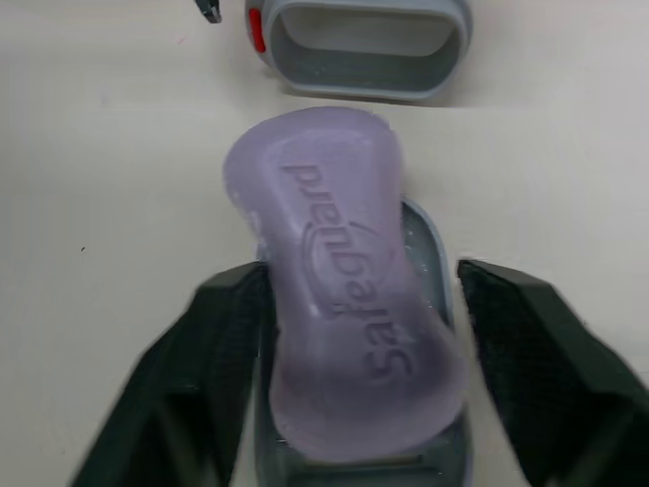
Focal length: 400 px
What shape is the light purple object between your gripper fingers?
An hourglass with rounded ends
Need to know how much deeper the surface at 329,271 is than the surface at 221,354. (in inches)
0.9 in
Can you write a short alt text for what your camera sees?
A lavender Safeguard soap bar rests on a grey holder between two dark gripper fingers, with another grey object behind it.
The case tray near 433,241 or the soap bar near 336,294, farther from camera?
the case tray
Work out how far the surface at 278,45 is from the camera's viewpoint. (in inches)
5.3 in
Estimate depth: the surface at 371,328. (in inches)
3.2 in
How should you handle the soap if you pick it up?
Grip it gently but securely around its narrow middle, since soap can be slippery and dents easily.
